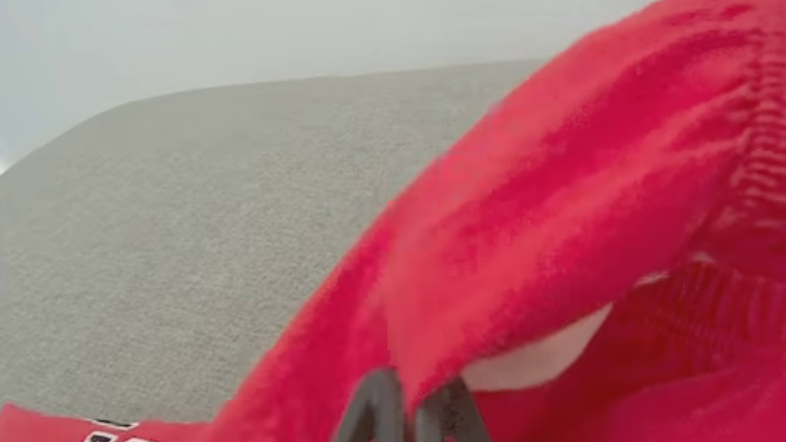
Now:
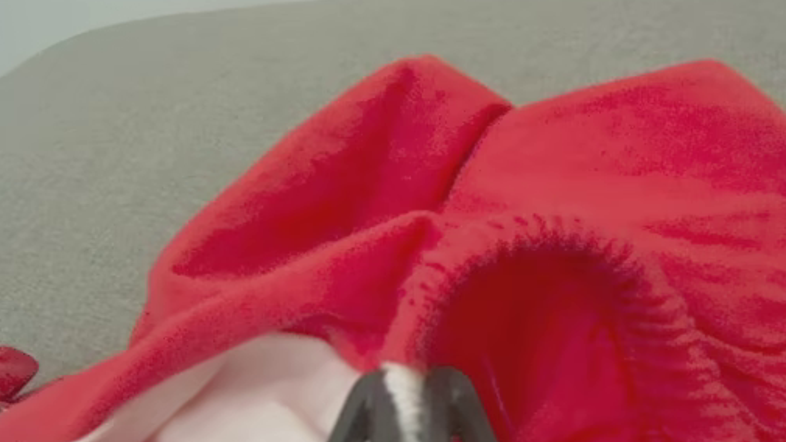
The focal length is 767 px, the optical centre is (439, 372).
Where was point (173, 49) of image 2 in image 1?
[228, 136]
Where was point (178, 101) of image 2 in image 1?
[240, 203]
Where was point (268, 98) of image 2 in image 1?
[355, 201]
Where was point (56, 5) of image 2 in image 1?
[93, 84]
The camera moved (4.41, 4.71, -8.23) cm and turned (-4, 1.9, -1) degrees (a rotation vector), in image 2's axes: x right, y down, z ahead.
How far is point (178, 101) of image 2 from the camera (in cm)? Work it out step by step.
Match in image 1: (240, 203)
Lens distortion: small
Corrected for the turn = (240, 203) rotated by (4, -1.9, 1) degrees = (212, 140)
Parallax in y = 140 − 101 = 39 px
Pixels from centre = 140 − 372 = -232 px
Depth = (focal length × move down − pixels from centre × move ahead) / parallax = (767 × 4.71 − (-232) × (-8.23)) / 39 = (3612.57 − 1909.36) / 39 = 1703.21 / 39 = 43.7 cm
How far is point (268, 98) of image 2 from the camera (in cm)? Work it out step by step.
Match in image 1: (355, 201)
Lens distortion: small
Corrected for the turn = (355, 201) rotated by (4, -1.9, 1) degrees = (331, 141)
Parallax in x = 331 − 268 = 63 px
Pixels from centre = 331 − 439 = -108 px
Depth = (focal length × move right − pixels from centre × move ahead) / parallax = (767 × 4.41 − (-108) × (-8.23)) / 63 = (3382.47 − 888.84) / 63 = 2493.63 / 63 = 39.6 cm
